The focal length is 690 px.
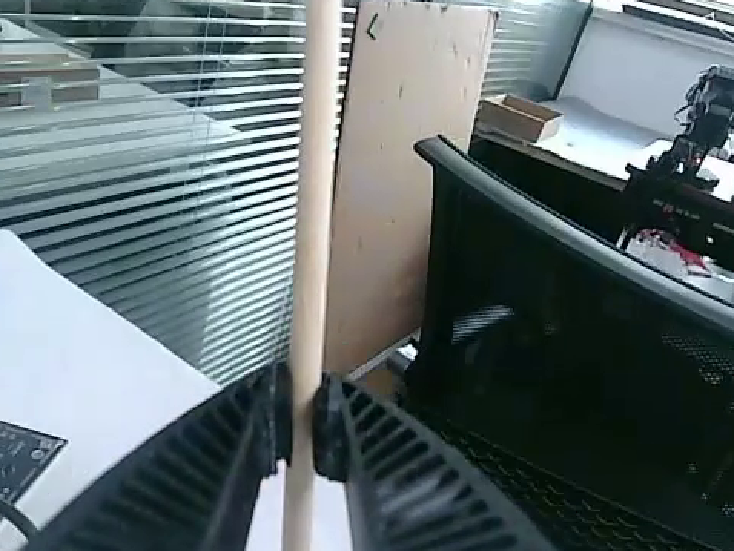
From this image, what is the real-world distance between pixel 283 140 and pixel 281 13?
7.83 inches

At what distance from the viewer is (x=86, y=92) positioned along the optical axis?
812 mm

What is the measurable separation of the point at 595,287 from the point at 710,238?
884 mm

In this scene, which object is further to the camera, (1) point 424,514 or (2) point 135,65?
(2) point 135,65

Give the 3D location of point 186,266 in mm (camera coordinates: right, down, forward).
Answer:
(-279, -14, 1056)

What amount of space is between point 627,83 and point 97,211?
5.052 feet

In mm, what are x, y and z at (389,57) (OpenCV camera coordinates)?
(36, -357, 1136)

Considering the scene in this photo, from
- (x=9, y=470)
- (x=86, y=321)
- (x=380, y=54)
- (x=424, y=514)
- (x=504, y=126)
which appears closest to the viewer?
(x=424, y=514)

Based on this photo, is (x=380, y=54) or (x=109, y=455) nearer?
(x=109, y=455)

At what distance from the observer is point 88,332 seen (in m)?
0.566

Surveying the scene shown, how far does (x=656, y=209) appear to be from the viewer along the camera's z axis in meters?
1.268

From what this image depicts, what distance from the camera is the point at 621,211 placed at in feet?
4.276

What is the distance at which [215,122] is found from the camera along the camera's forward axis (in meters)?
0.989

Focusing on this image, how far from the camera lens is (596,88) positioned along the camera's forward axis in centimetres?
196.7

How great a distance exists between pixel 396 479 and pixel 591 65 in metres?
2.054

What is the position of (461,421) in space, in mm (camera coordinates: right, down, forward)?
(101, 157, 753)

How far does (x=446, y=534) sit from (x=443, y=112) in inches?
50.08

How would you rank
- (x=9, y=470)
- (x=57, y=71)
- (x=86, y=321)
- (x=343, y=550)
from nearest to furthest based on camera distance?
(x=9, y=470), (x=343, y=550), (x=86, y=321), (x=57, y=71)

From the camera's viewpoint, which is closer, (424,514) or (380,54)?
(424,514)

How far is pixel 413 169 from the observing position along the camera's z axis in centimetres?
130.6

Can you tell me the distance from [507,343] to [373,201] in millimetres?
595

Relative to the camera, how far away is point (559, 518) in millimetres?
714

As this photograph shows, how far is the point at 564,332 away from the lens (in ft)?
2.039
